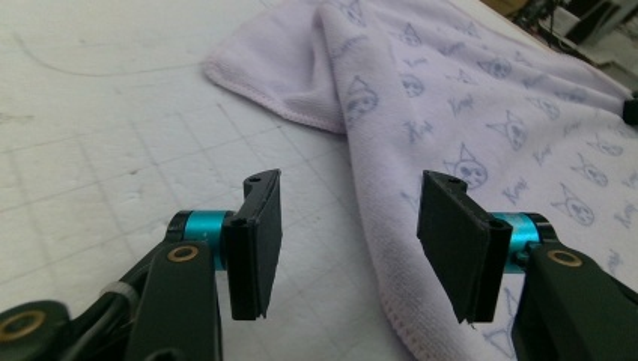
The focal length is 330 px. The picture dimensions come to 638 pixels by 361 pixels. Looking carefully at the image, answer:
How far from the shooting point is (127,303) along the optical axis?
6.1 cm

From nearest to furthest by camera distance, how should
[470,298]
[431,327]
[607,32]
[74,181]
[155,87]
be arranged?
[470,298] → [431,327] → [74,181] → [155,87] → [607,32]

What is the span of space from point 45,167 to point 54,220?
0.89 inches

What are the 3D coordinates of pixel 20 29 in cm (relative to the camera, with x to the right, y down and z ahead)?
(-13.6, -6.9, 14.8)

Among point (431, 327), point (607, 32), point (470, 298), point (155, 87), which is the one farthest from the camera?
point (607, 32)

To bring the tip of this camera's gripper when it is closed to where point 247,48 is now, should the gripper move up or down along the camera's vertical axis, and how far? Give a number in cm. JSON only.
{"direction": "up", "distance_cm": 8.3}

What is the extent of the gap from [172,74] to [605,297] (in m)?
0.176

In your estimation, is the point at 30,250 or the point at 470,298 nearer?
the point at 470,298

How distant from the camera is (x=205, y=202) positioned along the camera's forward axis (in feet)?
0.401

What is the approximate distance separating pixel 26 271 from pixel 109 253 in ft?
0.065

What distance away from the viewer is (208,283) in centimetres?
5.9

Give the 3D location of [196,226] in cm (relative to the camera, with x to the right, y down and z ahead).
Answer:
(-2.9, 1.1, 7.7)

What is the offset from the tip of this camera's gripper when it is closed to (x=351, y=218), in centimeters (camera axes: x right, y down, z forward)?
(0.3, 1.0, 2.6)

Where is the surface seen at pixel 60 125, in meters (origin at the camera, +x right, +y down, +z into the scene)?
(-0.098, -0.021, 0.124)

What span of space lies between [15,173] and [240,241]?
9.3cm

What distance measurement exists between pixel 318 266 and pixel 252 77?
0.361 feet

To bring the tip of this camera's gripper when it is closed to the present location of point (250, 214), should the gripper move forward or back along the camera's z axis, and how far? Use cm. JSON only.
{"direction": "back", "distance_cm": 4.0}

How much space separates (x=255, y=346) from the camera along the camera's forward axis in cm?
9.7

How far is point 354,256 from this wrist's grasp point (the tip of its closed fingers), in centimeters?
2.8

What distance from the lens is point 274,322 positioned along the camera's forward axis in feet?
0.338

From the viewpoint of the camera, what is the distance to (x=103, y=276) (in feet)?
0.317

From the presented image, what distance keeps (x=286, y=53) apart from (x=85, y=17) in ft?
0.348

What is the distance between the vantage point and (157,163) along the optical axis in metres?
0.127

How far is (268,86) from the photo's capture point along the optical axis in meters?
0.175

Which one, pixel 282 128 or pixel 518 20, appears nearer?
pixel 282 128

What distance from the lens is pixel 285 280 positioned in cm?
11.3
